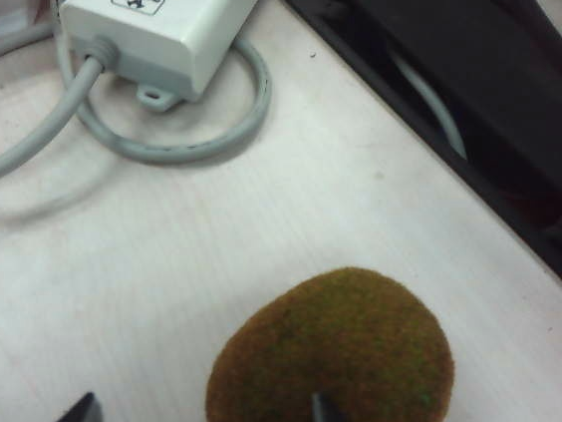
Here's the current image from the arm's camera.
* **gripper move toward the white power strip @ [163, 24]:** 2.6 cm left, then 5.5 cm up, then 12.3 cm forward
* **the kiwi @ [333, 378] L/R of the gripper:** Right
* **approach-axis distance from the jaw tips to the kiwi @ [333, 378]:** 0.7 cm
